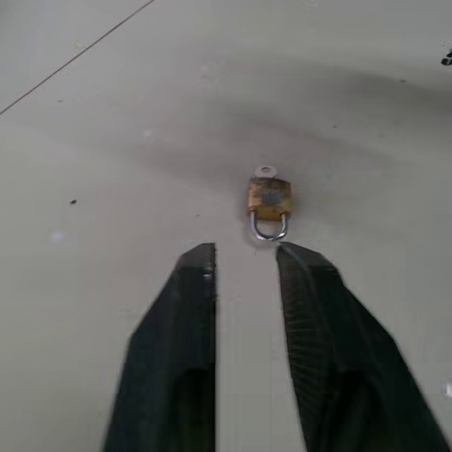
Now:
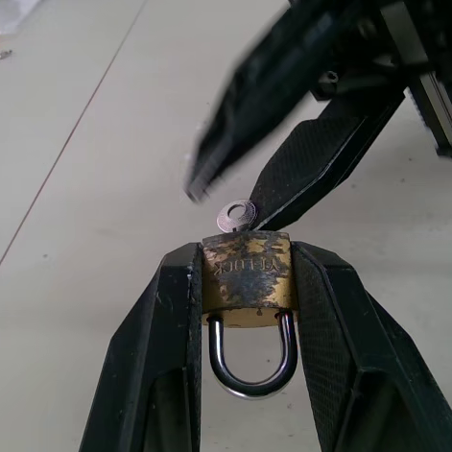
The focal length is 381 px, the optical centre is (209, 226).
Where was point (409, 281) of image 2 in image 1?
[340, 204]
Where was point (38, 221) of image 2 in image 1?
[69, 81]
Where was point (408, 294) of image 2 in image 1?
[334, 212]
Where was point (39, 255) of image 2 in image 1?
[60, 103]
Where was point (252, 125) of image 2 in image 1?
moved
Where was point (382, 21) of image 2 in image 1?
out of view
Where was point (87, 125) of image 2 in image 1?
[139, 26]
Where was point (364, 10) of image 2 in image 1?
out of view
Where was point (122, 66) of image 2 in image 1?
out of view
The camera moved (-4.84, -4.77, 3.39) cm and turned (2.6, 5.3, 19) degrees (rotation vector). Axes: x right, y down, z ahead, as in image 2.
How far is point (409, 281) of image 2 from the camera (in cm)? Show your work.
In image 1: (340, 204)
Lens distortion: small
Corrected for the turn = (340, 204) rotated by (-2.6, -5.3, -19) degrees = (291, 187)
Parallax in x = 291 - 409 = -118 px
Pixels from centre = 291 - 209 = 82 px
Depth = (focal length * move right - pixels from centre * move ahead) / parallax = (381 * (-4.84) - 82 * 3.39) / (-118) = (-1844.04 - 277.98) / (-118) = -2122.02 / (-118) = 18.0 cm
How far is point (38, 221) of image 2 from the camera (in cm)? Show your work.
In image 1: (69, 81)
Lens distortion: small
Corrected for the turn = (69, 81) rotated by (-2.6, -5.3, -19) degrees = (-8, 155)
Parallax in y = 155 - 221 = -66 px
Pixels from centre = 155 - 226 = -71 px
Depth = (focal length * move down - pixels from centre * move ahead) / parallax = (381 * (-4.77) - (-71) * 3.39) / (-66) = (-1817.37 - (-240.69)) / (-66) = -1576.68 / (-66) = 23.9 cm
